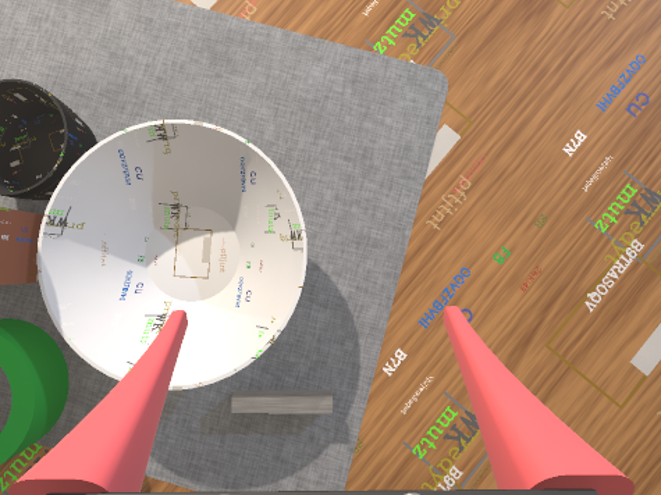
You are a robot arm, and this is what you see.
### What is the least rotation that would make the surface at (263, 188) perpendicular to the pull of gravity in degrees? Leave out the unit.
48

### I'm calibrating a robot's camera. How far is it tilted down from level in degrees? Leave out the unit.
87

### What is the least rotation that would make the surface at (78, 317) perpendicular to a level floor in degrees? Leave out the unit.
40

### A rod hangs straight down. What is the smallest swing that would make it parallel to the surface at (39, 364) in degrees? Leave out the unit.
0

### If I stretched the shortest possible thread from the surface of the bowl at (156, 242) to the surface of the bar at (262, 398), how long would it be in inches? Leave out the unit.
1.7

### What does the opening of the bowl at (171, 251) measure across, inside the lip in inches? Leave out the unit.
7.5

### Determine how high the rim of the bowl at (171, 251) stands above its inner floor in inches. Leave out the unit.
2.3

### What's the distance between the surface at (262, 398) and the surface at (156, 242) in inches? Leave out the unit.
6.1

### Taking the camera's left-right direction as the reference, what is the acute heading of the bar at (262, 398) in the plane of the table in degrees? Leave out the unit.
0

